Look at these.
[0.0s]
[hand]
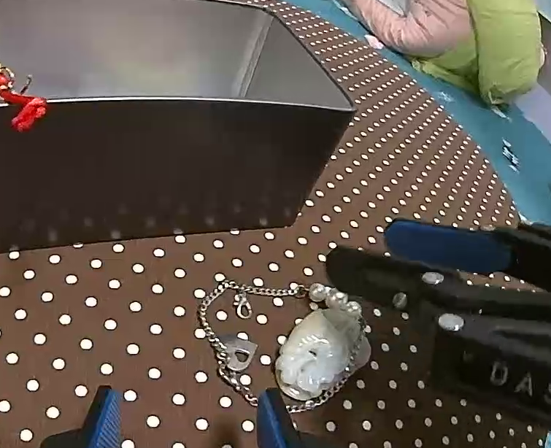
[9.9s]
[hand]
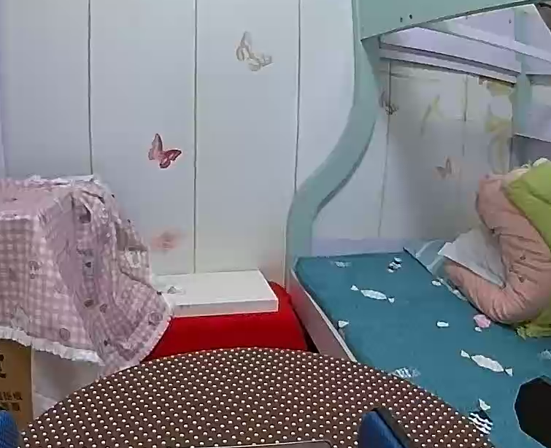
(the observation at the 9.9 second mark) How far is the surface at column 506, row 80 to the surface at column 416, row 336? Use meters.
Straight line: 1.40 metres.
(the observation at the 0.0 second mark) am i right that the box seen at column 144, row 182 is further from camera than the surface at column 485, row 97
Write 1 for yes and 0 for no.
0
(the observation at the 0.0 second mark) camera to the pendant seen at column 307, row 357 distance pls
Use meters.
Around 0.16 metres.
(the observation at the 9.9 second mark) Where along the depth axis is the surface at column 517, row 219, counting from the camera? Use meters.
The depth is 1.38 metres.
